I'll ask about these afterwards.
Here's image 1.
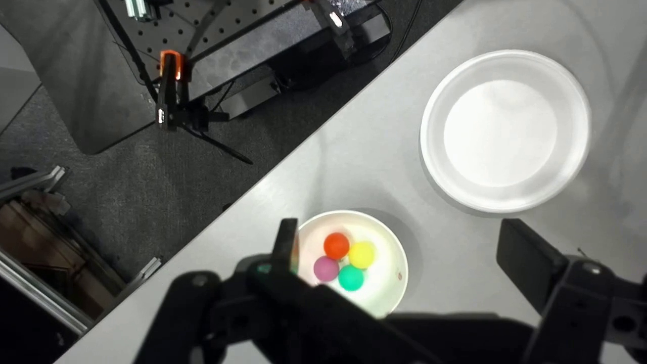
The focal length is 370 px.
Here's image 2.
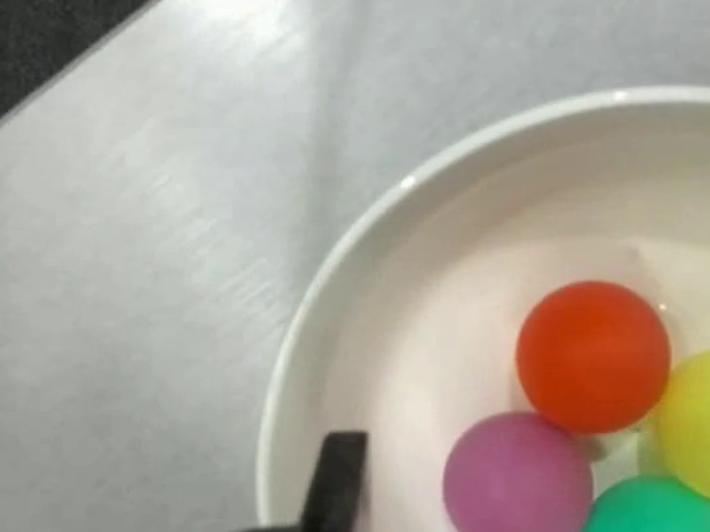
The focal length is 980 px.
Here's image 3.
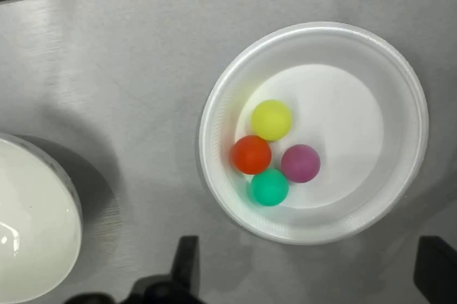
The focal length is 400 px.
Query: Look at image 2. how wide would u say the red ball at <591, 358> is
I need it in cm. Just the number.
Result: 3.9
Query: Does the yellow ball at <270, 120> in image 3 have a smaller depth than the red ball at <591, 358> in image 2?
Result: no
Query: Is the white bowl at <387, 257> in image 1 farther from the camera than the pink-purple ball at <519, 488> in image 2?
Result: yes
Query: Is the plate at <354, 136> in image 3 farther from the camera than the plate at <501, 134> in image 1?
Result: no
